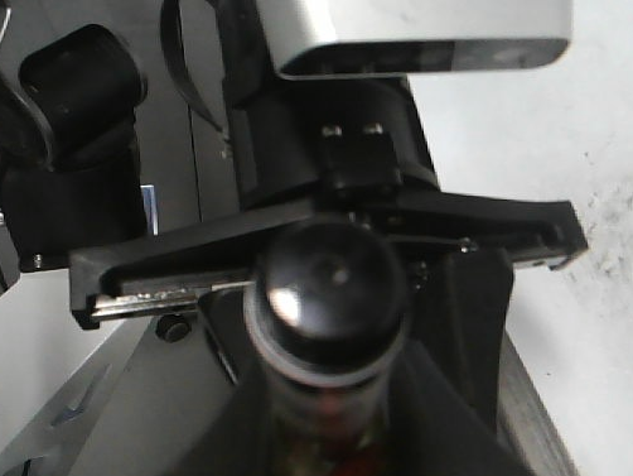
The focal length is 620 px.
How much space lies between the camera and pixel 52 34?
36.8cm

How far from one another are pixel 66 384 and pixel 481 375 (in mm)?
352

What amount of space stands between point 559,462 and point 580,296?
75 millimetres

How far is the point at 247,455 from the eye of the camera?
0.086 meters

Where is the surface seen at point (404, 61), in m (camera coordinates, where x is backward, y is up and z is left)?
(-0.145, 0.042, -0.021)

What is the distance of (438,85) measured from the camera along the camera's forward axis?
426mm

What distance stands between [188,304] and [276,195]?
0.042 m

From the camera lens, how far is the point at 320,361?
66 millimetres

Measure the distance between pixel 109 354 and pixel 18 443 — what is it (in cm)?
7.9

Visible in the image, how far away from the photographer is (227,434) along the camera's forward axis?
8.4 cm

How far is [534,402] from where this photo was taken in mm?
281

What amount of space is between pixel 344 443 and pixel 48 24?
1.170 ft

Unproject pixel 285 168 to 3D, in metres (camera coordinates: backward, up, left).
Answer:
(-0.177, 0.020, 0.009)

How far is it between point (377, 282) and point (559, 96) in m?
0.320

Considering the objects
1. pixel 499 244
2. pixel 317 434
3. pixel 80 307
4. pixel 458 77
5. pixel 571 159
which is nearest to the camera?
pixel 317 434

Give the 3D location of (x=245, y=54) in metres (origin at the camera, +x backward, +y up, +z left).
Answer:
(-0.201, 0.060, 0.023)

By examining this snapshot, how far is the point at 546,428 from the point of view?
0.273 m

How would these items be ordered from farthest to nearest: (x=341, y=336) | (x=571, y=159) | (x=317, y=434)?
(x=571, y=159) → (x=317, y=434) → (x=341, y=336)

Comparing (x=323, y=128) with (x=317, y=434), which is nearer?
(x=317, y=434)

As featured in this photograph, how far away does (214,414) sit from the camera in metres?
0.088

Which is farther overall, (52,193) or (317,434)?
(52,193)

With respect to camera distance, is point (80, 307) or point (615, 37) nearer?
point (80, 307)

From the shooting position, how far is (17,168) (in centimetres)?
40.7
